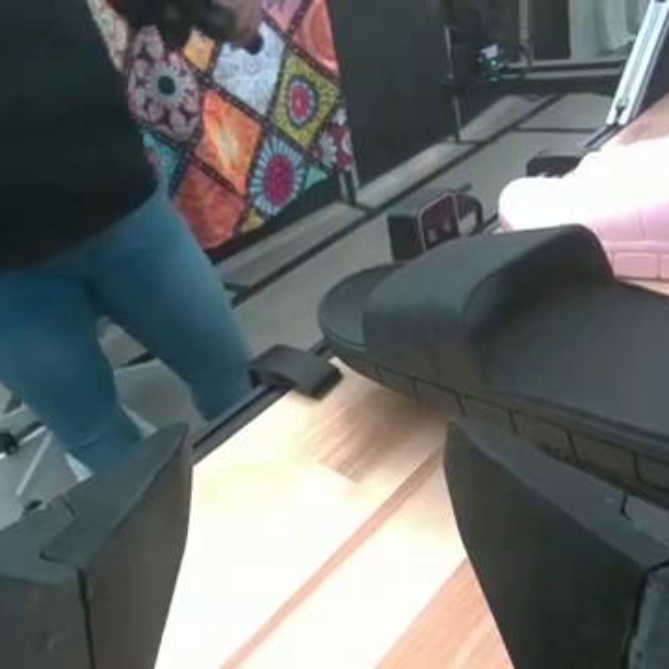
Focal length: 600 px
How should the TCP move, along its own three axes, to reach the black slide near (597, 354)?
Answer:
right by 12.2 centimeters, down by 3.4 centimeters and forward by 12.5 centimeters
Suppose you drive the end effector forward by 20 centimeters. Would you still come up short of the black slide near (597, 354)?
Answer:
nope
